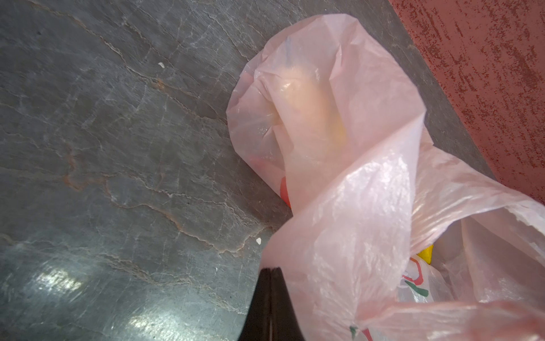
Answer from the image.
the spot at (205, 56) depth (from camera): 207mm
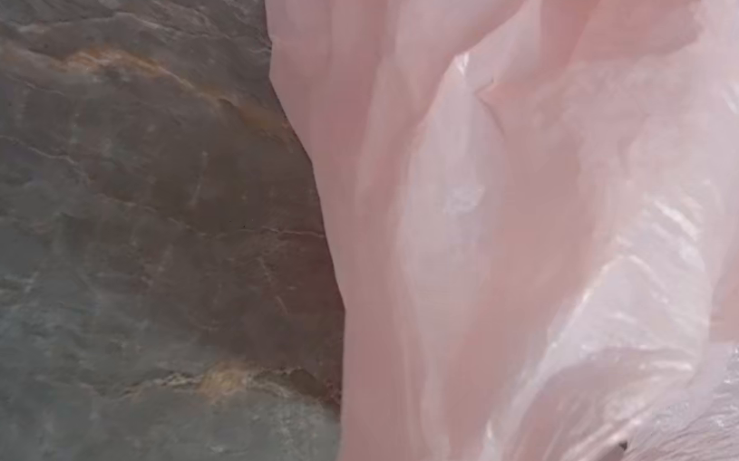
the spot at (258, 193) depth (from camera): 253mm
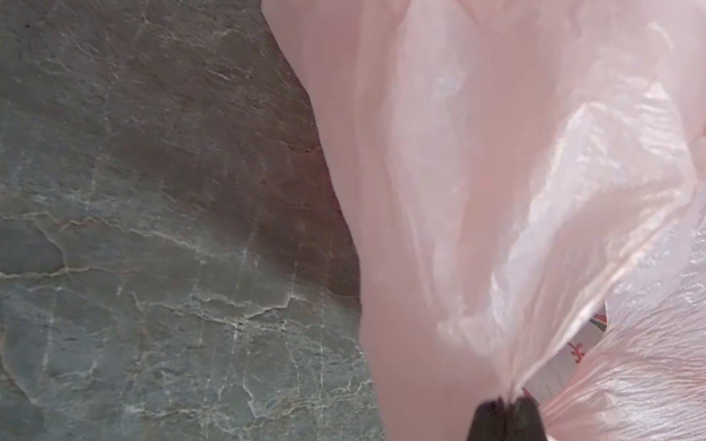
the spot at (10, 200) depth (from camera): 214mm
